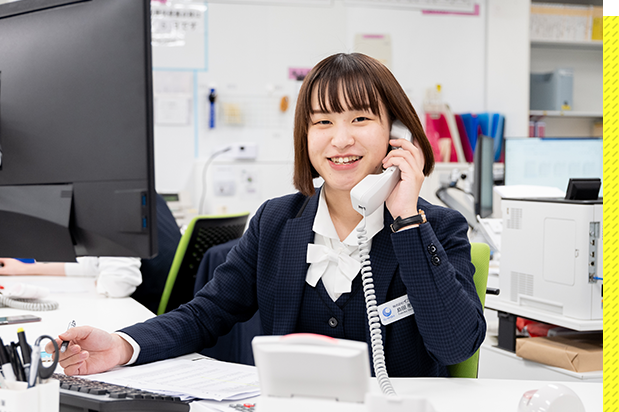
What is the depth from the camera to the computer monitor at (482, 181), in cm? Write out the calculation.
Edge pixels: (484, 135), (482, 217)
Physical span across the view: about 35.6 cm
Span in pixels = sqrt((484 - 482)^2 + (217 - 135)^2) = 82 px
Focal length: about 620 px
Depth = focal length * physical span / span in pixels = 620 * 35.6 / 82 = 269.2 cm
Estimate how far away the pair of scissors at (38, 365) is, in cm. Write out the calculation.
Edge pixels: (40, 335), (34, 386)
Physical span across the view: about 5.6 cm
Span in pixels = sqrt((40 - 34)^2 + (386 - 335)^2) = 51 px
Depth = focal length * physical span / span in pixels = 620 * 5.6 / 51 = 68.1 cm
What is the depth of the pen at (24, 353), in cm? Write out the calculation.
Edge pixels: (19, 327), (28, 377)
Physical span across the view: about 6.0 cm
Span in pixels = sqrt((28 - 19)^2 + (377 - 327)^2) = 51 px
Depth = focal length * physical span / span in pixels = 620 * 6.0 / 51 = 72.9 cm
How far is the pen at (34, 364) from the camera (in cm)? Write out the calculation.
Edge pixels: (37, 345), (32, 387)
Physical span across the view: about 4.7 cm
Span in pixels = sqrt((37 - 32)^2 + (387 - 345)^2) = 42 px
Depth = focal length * physical span / span in pixels = 620 * 4.7 / 42 = 69.4 cm
